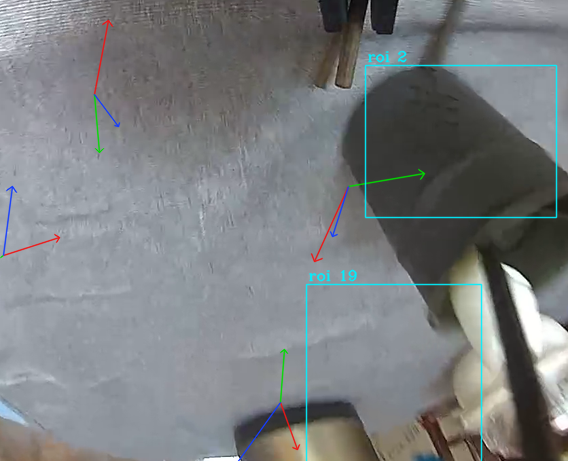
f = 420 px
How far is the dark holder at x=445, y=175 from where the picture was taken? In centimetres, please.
I'd say 14.0 cm.
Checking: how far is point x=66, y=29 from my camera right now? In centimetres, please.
Around 13.9 cm.
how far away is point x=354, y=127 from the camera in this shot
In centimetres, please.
The depth is 19.2 cm.
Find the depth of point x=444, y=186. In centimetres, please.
About 13.9 cm from the camera.
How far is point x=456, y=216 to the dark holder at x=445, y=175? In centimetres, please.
That's roughly 1.7 cm.
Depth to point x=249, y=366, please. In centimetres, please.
Point x=249, y=366 sits about 35.5 cm away.
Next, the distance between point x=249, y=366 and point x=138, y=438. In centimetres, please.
About 24.2 cm apart.
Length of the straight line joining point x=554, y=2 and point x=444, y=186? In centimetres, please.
About 13.8 cm apart.
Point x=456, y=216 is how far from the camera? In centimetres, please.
Point x=456, y=216 sits about 13.2 cm away.
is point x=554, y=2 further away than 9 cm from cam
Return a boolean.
true
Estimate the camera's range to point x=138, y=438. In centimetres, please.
Somewhere near 46.1 cm.
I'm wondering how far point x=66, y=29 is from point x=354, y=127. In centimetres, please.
Looks like 13.9 cm.
